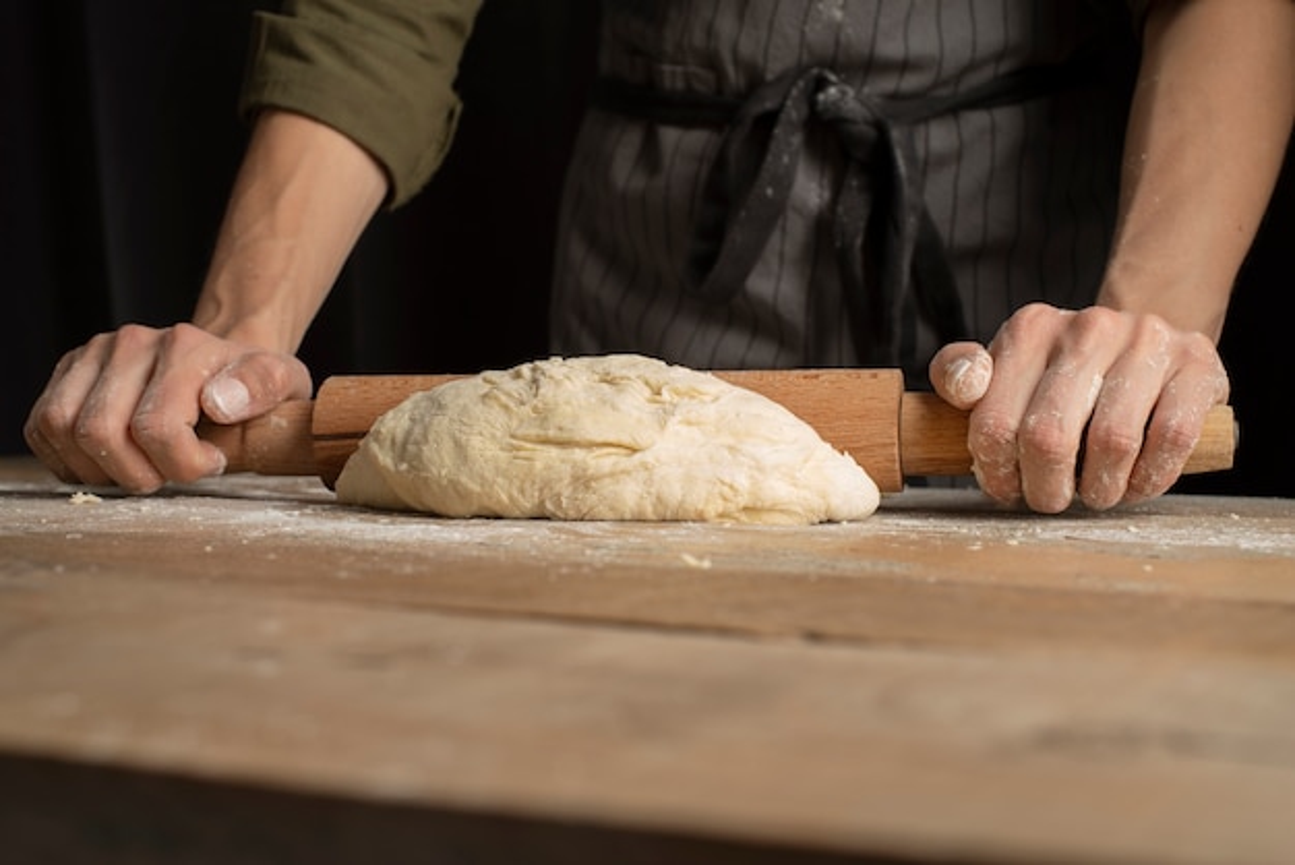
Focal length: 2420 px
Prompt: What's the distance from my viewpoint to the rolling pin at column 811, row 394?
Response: 0.915 metres

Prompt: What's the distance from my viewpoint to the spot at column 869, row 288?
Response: 1.090 metres

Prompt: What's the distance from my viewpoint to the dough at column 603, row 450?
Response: 0.883 metres

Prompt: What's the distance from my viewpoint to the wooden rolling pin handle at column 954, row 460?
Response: 0.897 metres

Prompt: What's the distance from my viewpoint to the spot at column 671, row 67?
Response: 1.116 metres

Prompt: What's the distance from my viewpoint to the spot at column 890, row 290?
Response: 1.067 metres

